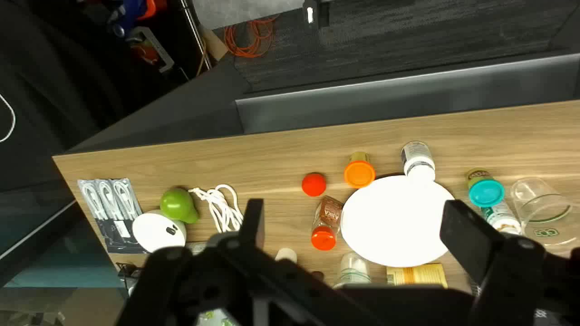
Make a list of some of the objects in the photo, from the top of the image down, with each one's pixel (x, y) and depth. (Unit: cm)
- orange cable: [251, 51], 165.4 cm
- white round container: [418, 164], 50.8 cm
- jar with orange lid: [359, 173], 56.3 cm
- red ball: [313, 184], 60.5 cm
- packaged white cable: [88, 188], 79.5 cm
- jar with teal lid: [484, 191], 53.3 cm
- packaged white cable: [123, 192], 77.6 cm
- green pear: [176, 203], 68.8 cm
- packaged white cable: [110, 204], 80.6 cm
- clear plastic cup: [547, 217], 58.6 cm
- white rope bundle: [226, 218], 72.7 cm
- white oval plate: [393, 221], 65.6 cm
- jar with orange lid: [326, 225], 58.1 cm
- white round container: [153, 231], 77.4 cm

